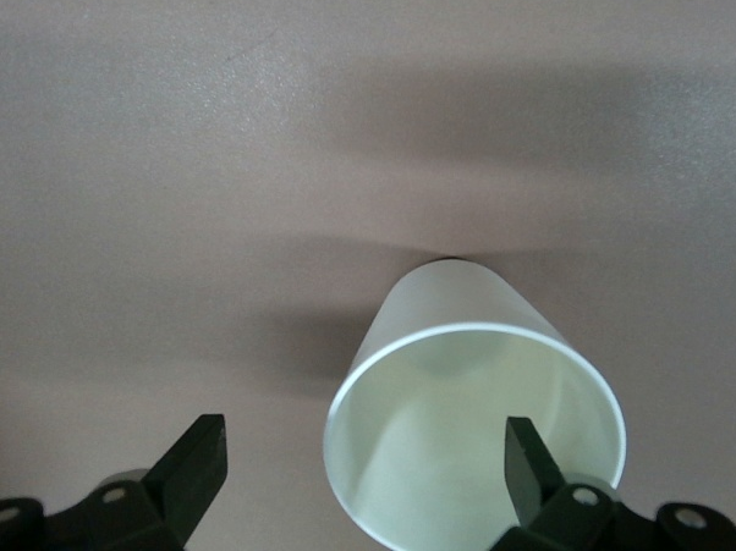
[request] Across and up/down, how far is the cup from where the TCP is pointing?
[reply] 0.037 meters right, 0.018 meters up
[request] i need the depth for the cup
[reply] roughly 0.205 meters
